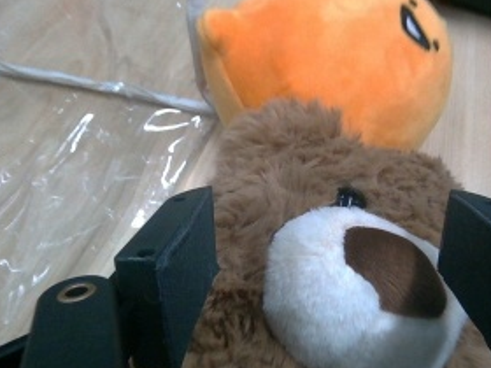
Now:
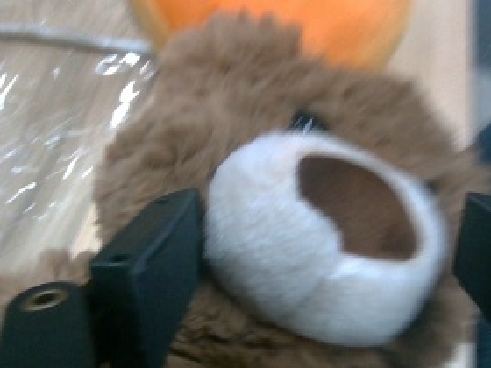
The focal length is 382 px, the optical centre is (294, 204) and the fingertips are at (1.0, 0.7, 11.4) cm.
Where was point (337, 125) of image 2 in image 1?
[375, 200]
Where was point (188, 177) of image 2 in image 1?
[250, 239]
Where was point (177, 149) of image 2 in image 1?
[240, 216]
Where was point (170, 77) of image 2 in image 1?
[232, 152]
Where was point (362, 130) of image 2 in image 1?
[395, 205]
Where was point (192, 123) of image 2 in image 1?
[253, 195]
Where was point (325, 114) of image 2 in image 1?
[365, 191]
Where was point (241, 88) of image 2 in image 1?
[294, 165]
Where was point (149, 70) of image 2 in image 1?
[204, 126]
